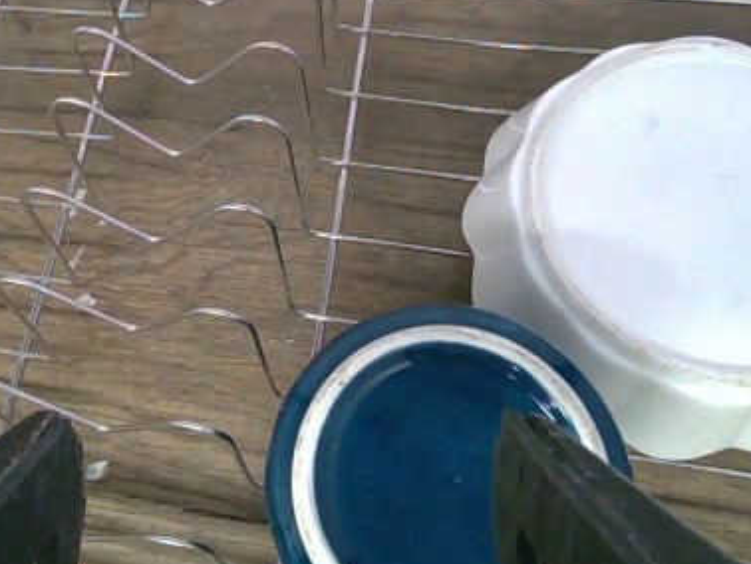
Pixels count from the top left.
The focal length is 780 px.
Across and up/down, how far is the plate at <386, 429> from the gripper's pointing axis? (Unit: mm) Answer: right 24, down 57
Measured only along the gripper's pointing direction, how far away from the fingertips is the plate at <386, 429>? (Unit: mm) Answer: 67
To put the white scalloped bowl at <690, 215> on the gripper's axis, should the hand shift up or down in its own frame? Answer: down
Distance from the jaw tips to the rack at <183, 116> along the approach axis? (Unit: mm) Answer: 255
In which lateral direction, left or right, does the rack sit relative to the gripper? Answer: left
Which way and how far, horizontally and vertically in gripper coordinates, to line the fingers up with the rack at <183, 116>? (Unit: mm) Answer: left 46, down 50
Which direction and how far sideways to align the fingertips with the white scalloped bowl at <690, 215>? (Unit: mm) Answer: right 122
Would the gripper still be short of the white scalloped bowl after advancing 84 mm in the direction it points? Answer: yes
